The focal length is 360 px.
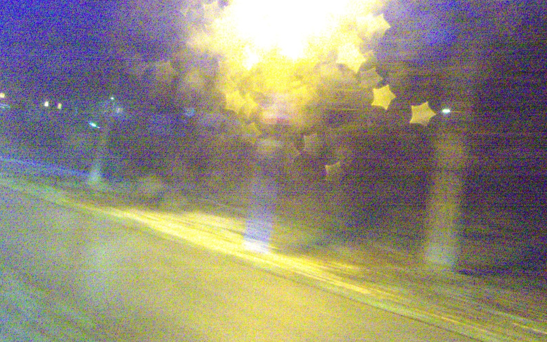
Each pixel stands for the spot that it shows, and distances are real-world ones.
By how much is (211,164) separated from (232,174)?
3.45 metres

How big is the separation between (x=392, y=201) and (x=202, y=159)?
1685cm

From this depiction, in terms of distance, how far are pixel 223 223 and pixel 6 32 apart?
355 inches

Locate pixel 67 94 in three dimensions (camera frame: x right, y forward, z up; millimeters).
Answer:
(-7364, 12993, 2618)

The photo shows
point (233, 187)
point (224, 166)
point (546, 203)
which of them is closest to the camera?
point (546, 203)

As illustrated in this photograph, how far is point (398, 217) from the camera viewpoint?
9.76m

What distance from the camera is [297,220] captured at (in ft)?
33.2

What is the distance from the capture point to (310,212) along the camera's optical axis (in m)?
10.7

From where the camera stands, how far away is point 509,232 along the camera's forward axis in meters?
8.17

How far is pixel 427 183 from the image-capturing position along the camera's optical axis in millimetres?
10727

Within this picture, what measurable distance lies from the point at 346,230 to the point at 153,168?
24.4 metres

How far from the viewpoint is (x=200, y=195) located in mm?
15426

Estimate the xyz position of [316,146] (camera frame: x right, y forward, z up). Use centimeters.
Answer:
(187, 1550, 100)

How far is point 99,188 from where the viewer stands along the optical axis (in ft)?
42.4

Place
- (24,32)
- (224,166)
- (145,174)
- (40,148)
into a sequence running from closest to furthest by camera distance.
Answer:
(24,32), (224,166), (145,174), (40,148)

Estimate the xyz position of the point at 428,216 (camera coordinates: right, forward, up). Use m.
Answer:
(4.10, 9.39, -1.15)

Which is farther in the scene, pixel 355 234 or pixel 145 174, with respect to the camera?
pixel 145 174

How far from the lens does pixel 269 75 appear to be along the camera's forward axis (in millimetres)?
5704

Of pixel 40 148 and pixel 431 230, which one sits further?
pixel 40 148

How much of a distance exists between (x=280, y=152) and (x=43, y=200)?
20.2ft

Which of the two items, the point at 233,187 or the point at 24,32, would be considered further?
the point at 233,187

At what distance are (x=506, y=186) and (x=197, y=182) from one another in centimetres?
1370

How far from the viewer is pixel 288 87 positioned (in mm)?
5939
